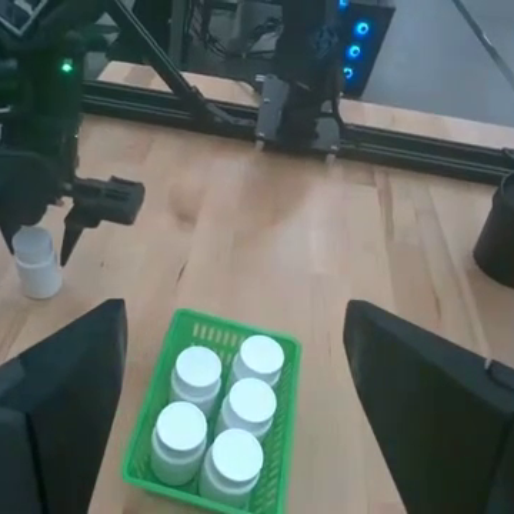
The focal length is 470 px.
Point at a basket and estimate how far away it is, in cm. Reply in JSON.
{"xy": [199, 329], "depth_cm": 42.2}
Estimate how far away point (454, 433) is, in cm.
6.8
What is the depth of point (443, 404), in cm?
7.1
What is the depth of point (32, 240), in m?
0.439
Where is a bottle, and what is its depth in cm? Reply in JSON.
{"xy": [180, 430], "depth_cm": 32.4}
